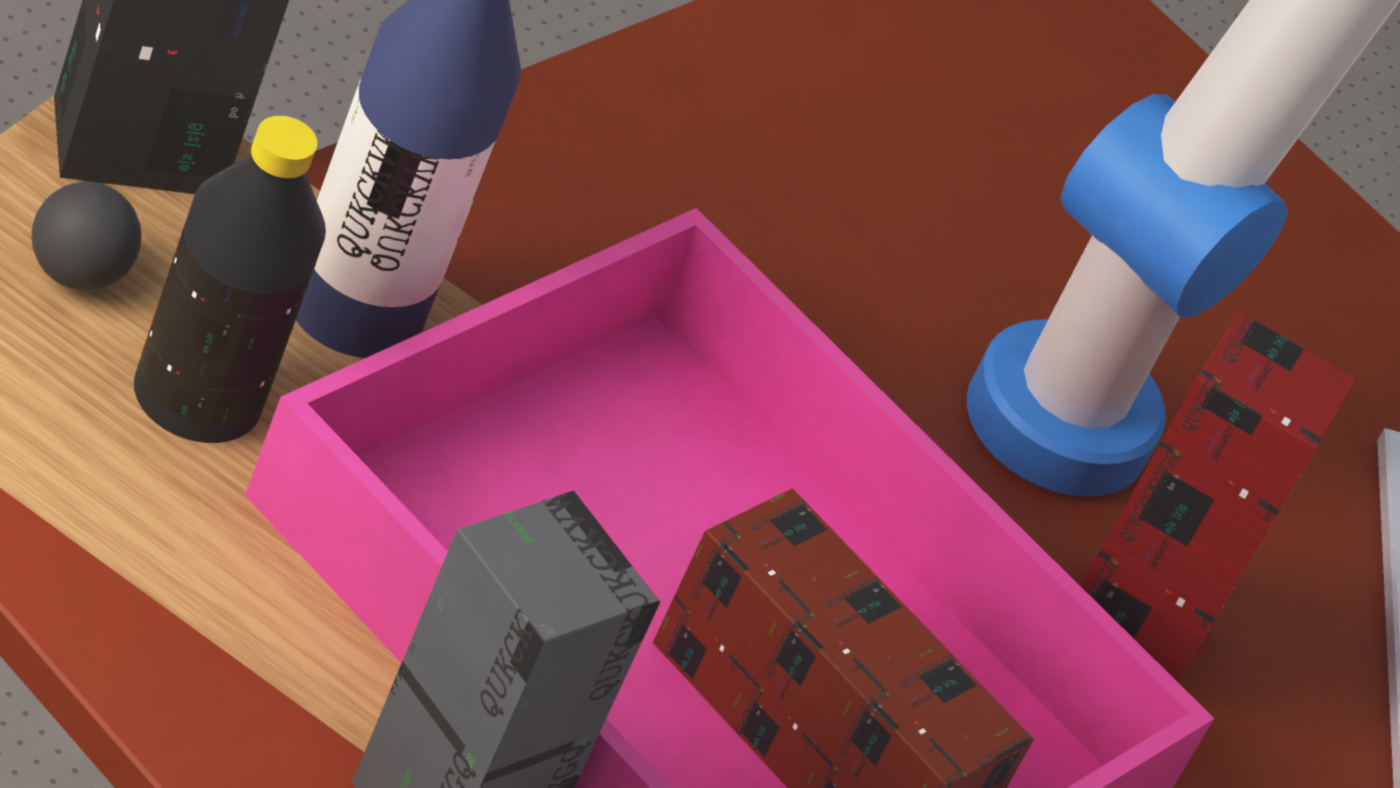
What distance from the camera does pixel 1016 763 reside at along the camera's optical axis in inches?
92.80

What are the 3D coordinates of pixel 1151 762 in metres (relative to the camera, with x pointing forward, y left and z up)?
(2.397, -0.227, -0.185)

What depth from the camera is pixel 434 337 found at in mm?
2435

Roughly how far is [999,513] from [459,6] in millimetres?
389

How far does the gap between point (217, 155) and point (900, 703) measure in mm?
496

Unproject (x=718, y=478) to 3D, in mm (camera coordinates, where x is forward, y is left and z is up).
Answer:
(2534, -10, -45)

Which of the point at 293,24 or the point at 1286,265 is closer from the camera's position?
the point at 1286,265

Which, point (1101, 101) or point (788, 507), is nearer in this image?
point (788, 507)

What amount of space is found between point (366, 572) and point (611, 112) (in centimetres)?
43.7

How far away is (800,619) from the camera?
235.4cm

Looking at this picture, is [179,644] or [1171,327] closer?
[179,644]

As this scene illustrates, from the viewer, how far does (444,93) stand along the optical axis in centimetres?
238.6

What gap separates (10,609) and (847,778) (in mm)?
420

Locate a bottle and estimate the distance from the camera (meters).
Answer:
(234,290), 2.362 meters

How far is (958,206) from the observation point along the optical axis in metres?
2.751

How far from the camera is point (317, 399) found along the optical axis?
2381mm

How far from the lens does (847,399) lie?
2.519 meters

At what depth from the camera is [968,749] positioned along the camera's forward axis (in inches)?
91.70
